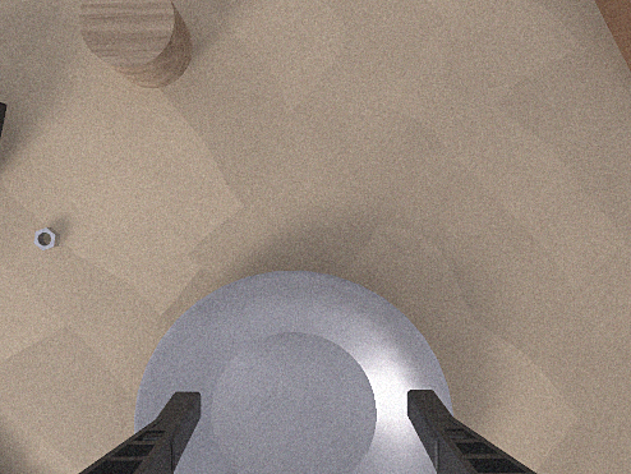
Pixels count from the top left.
Query: Next, the distance between the cylinder at (136, 28) and the nut at (41, 240). Measure in inches. Roughly is fine.
Result: 4 inches
Query: How long would a straight line from the plate at (295, 412) to the surface at (293, 50) be, in inches? Roughly is fine.
Result: 7 inches
Query: Can you tell me which is farther away, the plate at (295, 412) or the cylinder at (136, 28)?
Result: the plate
Query: Give me the depth of the nut at (41, 240). Measure in inches. Roughly is fine.
Result: 9 inches
